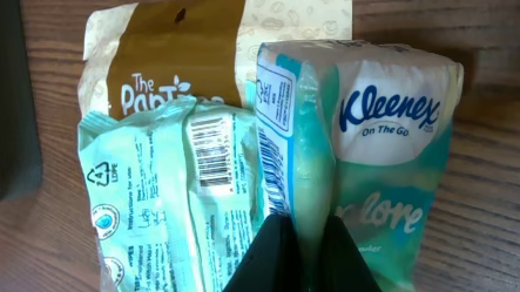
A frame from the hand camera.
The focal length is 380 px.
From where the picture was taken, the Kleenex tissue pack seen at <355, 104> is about 0.08 m away.
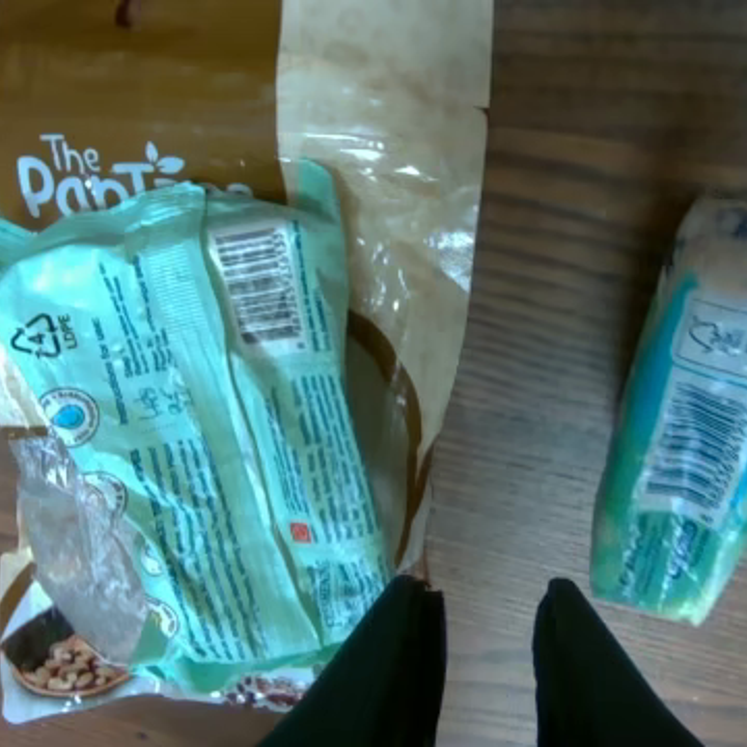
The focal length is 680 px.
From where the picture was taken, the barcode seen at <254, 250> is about 0.14 m away.
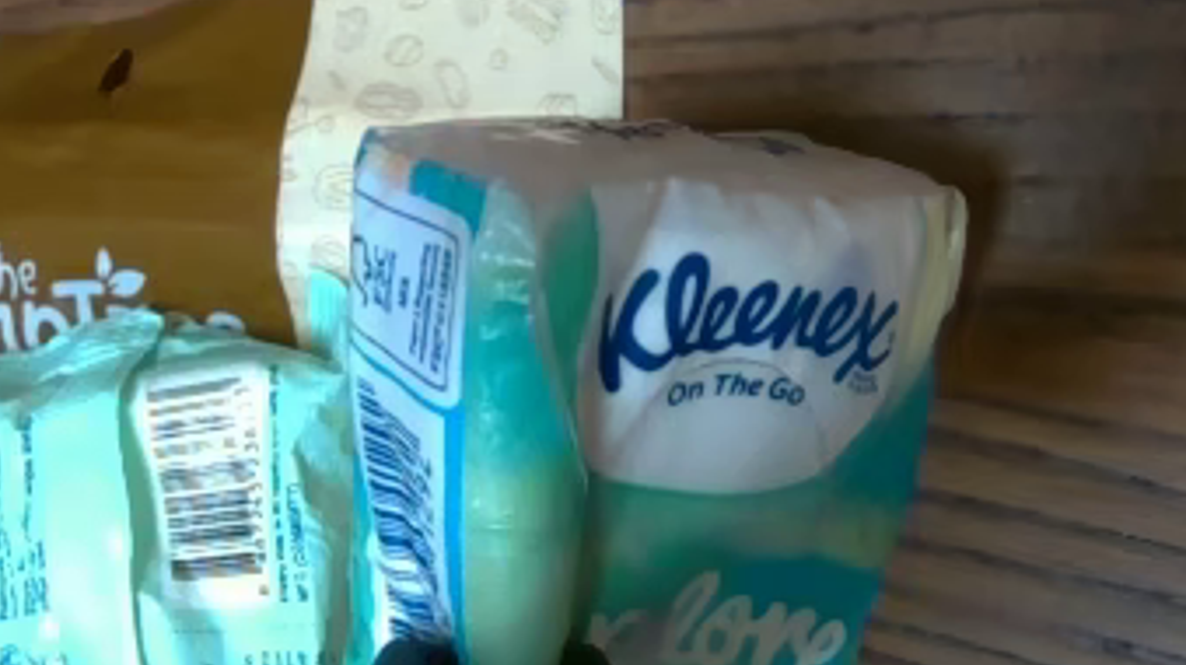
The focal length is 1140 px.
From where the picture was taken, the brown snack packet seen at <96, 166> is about 0.16 m away.
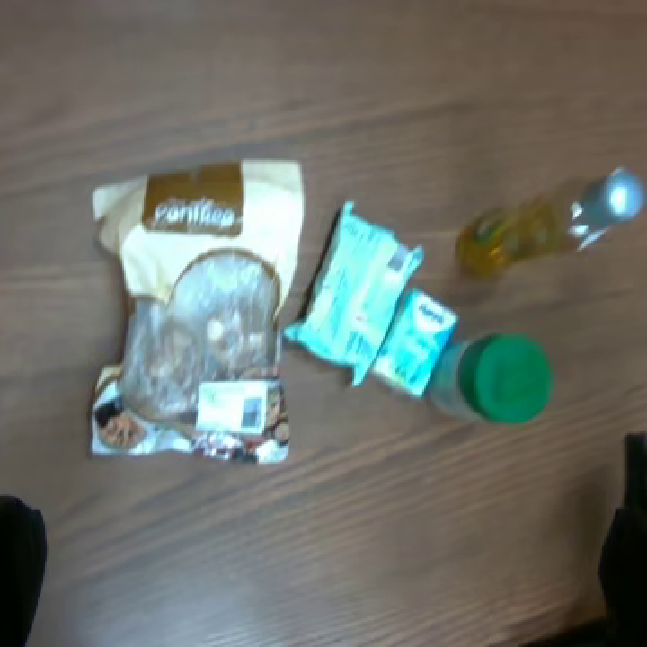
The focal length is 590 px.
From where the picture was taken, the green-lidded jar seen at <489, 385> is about 0.42 m away.
